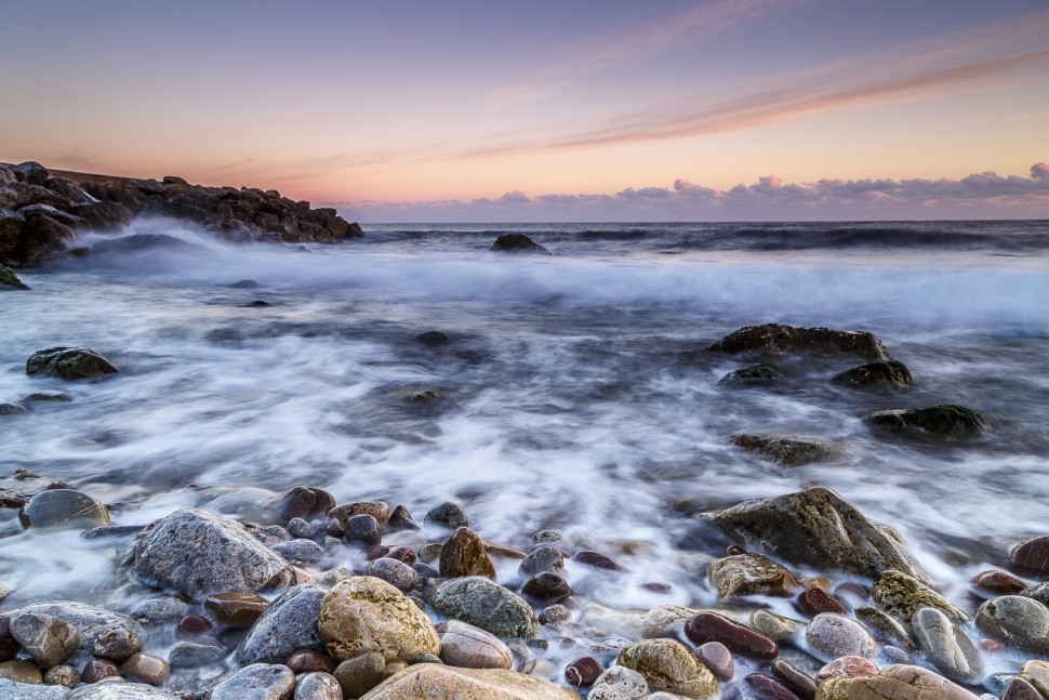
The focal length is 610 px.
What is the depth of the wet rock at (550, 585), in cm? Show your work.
Edge pixels: (524, 583), (572, 594)
Physical span ≈ 18.5 cm
Span in the image = √((572 − 524)² + (594 − 583)²) = 49 px
Depth = focal length × physical span ÷ span in the image = 610 × 18.5 ÷ 49 = 230.3 cm
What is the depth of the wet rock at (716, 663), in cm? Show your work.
Edge pixels: (699, 645), (731, 679)
Physical span ≈ 14.1 cm
Span in the image = √((731 − 699)² + (679 − 645)²) = 47 px
Depth = focal length × physical span ÷ span in the image = 610 × 14.1 ÷ 47 = 183.0 cm
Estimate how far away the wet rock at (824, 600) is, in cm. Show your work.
Edge pixels: (804, 589), (846, 614)
Physical span ≈ 18.0 cm
Span in the image = √((846 − 804)² + (614 − 589)²) = 49 px
Depth = focal length × physical span ÷ span in the image = 610 × 18.0 ÷ 49 = 224.1 cm
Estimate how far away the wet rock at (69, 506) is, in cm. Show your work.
Edge pixels: (19, 512), (108, 511)
Physical span ≈ 39.3 cm
Span in the image = √((108 − 19)² + (512 − 511)²) = 89 px
Depth = focal length × physical span ÷ span in the image = 610 × 39.3 ÷ 89 = 269.4 cm
